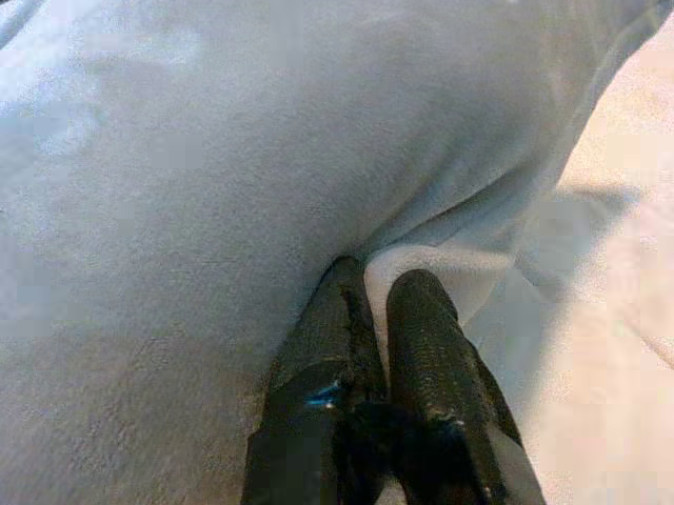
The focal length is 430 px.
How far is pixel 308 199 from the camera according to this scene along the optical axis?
85 millimetres

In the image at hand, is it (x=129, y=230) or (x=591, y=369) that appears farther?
(x=591, y=369)

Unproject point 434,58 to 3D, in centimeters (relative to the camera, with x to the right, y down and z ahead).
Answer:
(2.2, -4.4, 9.7)

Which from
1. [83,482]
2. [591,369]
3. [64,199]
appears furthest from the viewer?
[591,369]

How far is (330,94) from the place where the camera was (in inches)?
3.48

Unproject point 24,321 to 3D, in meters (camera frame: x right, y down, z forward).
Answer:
(-0.050, 0.011, 0.068)

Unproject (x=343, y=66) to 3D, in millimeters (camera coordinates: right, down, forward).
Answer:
(1, -39, 91)

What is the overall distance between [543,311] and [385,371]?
0.259 m

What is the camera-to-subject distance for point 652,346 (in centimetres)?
25.0

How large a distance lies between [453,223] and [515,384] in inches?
7.59

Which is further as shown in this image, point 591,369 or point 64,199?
point 591,369

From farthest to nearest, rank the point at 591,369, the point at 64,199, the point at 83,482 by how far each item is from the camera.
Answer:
1. the point at 591,369
2. the point at 64,199
3. the point at 83,482

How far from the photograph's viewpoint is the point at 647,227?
0.319 metres

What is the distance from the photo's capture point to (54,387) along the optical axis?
6.4 cm

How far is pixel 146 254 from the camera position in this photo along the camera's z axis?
74mm

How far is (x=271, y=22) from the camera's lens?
9.5 cm

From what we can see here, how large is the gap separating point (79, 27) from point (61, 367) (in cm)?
9.0

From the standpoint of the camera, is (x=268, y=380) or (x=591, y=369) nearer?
(x=268, y=380)

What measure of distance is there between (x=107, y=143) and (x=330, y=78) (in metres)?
0.048

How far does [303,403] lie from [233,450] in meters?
0.021

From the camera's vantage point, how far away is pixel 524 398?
10.02 inches

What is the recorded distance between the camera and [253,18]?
96 millimetres

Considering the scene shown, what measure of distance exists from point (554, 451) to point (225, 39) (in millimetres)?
248
